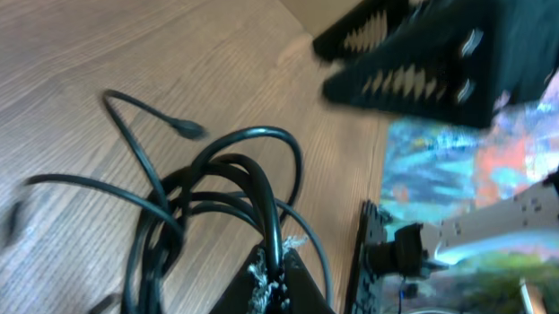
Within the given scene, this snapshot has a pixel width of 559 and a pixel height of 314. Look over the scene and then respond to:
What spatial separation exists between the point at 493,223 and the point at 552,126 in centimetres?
71.8

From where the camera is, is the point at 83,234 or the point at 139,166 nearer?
the point at 83,234

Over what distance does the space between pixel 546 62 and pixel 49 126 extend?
45.7 centimetres

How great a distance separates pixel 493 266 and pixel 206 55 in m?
1.431

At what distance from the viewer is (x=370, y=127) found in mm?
891

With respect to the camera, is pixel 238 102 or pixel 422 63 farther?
pixel 238 102

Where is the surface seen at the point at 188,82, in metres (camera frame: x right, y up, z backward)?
(-0.160, 0.132, -0.514)

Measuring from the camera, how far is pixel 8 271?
0.282 meters

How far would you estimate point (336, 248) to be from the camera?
0.587 meters

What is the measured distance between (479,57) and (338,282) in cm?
51.4

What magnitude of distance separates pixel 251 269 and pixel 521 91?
0.149 meters

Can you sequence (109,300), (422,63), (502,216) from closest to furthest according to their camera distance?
(422,63) → (109,300) → (502,216)

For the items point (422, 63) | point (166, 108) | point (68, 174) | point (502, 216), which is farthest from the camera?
point (166, 108)

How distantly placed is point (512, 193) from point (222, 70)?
1.107 meters

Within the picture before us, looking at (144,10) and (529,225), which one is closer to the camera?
(529,225)

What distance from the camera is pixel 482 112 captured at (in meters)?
0.133

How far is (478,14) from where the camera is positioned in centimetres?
11.3

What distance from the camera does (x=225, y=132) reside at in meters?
0.521

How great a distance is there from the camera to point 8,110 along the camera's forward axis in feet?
1.089

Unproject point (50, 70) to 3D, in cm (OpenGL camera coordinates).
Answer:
(-29.9, 11.3, -37.7)

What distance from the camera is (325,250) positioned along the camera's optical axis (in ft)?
1.854

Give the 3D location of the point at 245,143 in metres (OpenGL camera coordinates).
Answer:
(-0.063, 0.025, -0.538)

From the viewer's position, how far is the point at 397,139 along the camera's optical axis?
3.482ft
